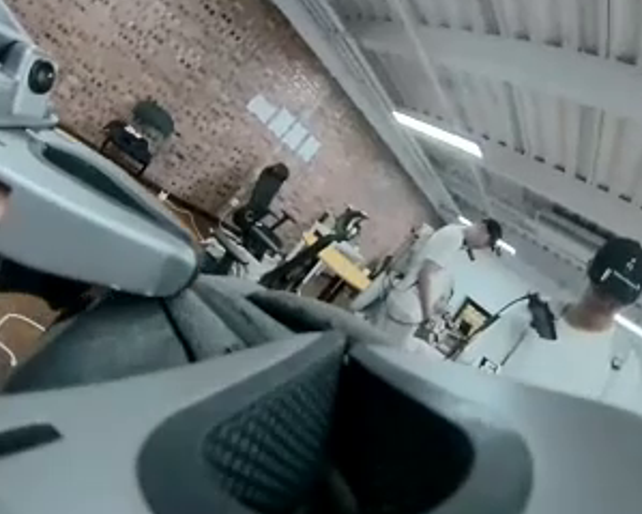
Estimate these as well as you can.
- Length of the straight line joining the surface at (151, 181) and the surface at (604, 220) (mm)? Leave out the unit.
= 4806
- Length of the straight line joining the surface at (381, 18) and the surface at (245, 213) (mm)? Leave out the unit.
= 2682
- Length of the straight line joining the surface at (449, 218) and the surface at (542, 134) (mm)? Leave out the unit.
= 2407
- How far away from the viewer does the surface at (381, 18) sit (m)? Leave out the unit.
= 2.759
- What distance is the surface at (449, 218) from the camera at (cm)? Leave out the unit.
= 491.1
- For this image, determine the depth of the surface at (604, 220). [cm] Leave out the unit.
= 254.0
